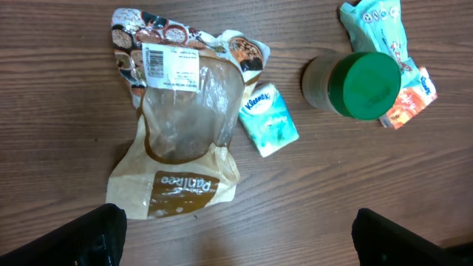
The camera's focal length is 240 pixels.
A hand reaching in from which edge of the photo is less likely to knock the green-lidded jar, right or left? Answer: Left
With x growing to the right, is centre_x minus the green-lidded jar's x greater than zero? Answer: No
